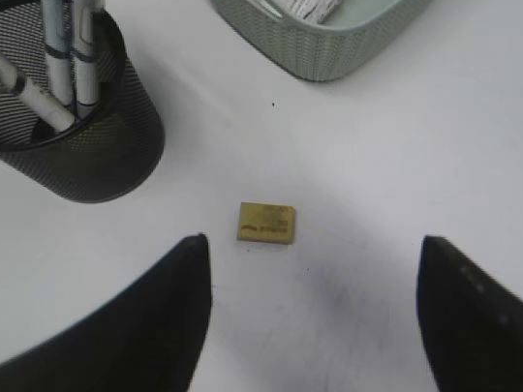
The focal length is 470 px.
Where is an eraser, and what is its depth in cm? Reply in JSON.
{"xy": [266, 223], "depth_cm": 28.4}
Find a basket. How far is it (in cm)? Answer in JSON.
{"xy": [323, 44], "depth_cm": 25.5}
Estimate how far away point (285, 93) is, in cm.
32.7
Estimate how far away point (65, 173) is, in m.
0.24
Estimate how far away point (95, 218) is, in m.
0.29
